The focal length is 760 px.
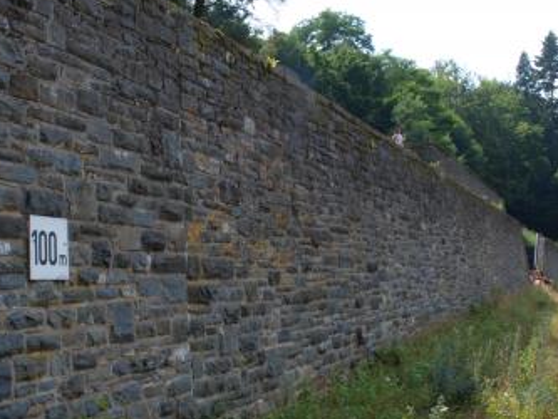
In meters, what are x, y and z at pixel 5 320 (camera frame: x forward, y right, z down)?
(4.44, -1.62, 0.66)

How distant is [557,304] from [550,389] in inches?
816

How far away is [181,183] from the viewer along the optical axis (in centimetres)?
642

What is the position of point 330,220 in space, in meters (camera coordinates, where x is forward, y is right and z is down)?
(9.90, 0.67, 0.15)

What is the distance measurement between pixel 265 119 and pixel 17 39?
3.72 meters

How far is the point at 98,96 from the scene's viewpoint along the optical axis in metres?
5.45

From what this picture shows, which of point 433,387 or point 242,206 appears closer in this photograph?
point 242,206

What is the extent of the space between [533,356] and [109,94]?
7229 mm

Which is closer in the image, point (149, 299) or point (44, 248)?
point (44, 248)

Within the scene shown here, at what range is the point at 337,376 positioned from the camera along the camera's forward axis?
9.62 meters

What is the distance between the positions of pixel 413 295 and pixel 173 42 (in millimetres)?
8698

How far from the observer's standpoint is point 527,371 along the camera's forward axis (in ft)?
31.3

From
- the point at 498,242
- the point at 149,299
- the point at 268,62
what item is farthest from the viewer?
the point at 498,242

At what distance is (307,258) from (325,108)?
2174 mm

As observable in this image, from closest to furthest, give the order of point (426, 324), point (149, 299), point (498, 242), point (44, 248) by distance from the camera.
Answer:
point (44, 248) → point (149, 299) → point (426, 324) → point (498, 242)

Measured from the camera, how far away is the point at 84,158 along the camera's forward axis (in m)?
5.25

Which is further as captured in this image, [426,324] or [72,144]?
[426,324]

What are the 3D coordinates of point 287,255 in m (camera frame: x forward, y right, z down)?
(8.47, 0.09, 0.52)

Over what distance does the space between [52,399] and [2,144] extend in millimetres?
1620

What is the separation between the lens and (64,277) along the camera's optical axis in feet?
16.3

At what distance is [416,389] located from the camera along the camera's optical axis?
9300mm

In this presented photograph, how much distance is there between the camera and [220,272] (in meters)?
7.00

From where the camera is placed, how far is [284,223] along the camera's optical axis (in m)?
8.48
